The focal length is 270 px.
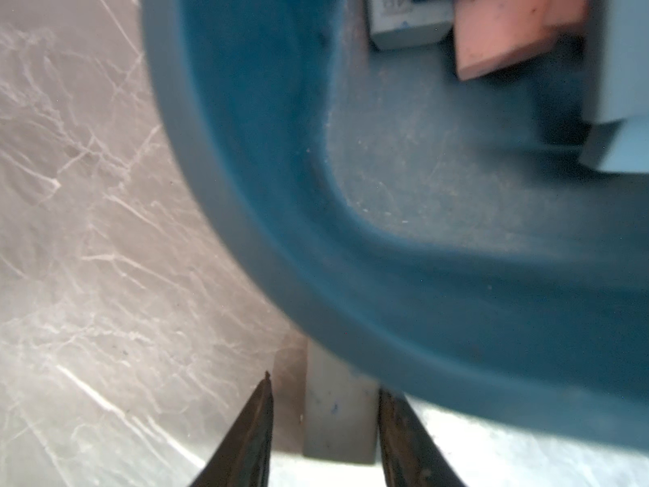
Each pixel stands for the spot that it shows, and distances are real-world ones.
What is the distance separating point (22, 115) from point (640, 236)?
0.221 meters

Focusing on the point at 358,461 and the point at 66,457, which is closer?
the point at 358,461

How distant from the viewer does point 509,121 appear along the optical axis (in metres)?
0.087

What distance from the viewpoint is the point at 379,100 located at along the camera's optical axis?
0.090 meters

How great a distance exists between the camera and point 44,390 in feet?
0.358

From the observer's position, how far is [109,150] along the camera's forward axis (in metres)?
0.103

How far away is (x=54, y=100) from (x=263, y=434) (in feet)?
0.446

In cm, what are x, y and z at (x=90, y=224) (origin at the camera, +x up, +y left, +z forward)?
(0.7, 8.9, 10.5)

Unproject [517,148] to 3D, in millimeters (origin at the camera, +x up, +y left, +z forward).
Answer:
(29, -62, 87)

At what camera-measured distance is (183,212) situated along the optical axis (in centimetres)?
10.2

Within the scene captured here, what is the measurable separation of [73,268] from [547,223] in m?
0.170

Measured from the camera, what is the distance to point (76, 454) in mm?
109

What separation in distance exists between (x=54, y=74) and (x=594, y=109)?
6.78 inches

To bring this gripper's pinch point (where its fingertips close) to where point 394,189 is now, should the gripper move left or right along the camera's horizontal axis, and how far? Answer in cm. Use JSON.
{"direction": "right", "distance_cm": 2.2}

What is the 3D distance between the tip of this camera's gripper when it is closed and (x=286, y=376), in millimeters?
16

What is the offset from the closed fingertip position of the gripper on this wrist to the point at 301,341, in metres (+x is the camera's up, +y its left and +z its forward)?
(0.016, 0.009, 0.004)

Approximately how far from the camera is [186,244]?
0.334 feet

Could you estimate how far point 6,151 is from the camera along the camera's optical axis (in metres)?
0.107

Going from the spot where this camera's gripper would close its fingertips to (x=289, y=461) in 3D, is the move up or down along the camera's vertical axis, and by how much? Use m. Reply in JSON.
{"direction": "down", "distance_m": 0.026}

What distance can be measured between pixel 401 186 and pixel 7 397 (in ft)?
0.560

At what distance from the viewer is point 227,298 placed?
0.101 metres

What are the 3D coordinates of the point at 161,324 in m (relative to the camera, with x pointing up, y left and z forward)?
(-0.028, 0.061, 0.104)

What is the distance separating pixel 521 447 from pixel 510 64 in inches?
4.72

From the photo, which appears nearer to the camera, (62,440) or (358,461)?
(358,461)
